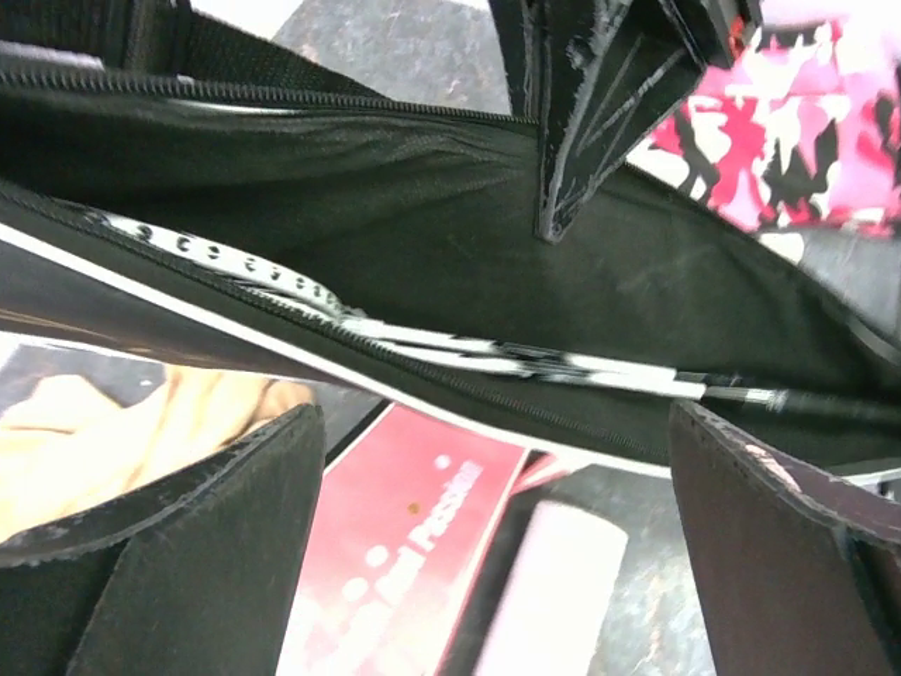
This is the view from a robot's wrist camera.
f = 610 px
1. Please estimate the fingertips' distance from the tan cloth at 73,449.
1: 18.7 centimetres
2: 12.4 centimetres
3: 28.0 centimetres
4: 42.0 centimetres
4
